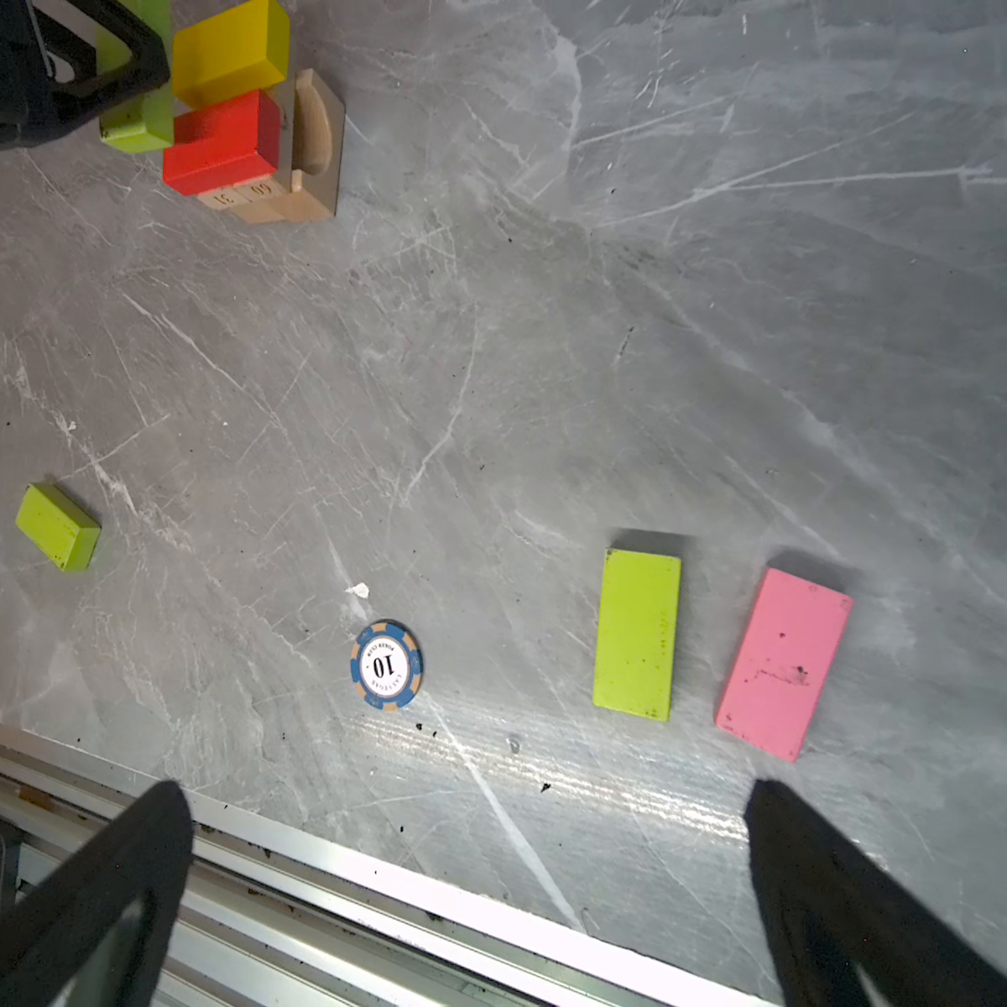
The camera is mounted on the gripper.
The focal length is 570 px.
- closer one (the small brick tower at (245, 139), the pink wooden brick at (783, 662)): pink wooden brick
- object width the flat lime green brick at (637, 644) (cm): 2.9
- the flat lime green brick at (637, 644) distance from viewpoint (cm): 22.5
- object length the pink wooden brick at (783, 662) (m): 0.060
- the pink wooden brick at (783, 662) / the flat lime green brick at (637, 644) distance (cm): 5.1
